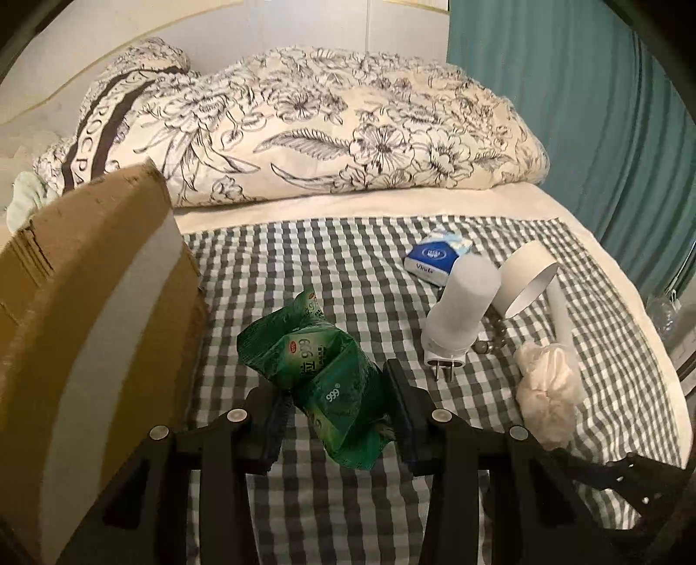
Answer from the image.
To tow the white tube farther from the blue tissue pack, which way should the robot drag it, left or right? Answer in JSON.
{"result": "right"}
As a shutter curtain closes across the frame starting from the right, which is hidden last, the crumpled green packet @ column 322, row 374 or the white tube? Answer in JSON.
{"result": "the crumpled green packet"}
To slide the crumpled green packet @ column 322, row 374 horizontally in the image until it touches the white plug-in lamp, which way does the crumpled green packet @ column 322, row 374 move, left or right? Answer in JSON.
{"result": "right"}
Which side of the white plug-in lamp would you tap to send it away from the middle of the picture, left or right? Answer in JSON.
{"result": "left"}
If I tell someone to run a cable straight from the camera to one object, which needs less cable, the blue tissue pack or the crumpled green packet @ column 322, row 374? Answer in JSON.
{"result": "the crumpled green packet"}
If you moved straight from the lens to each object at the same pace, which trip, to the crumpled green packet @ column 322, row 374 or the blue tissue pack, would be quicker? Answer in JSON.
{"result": "the crumpled green packet"}
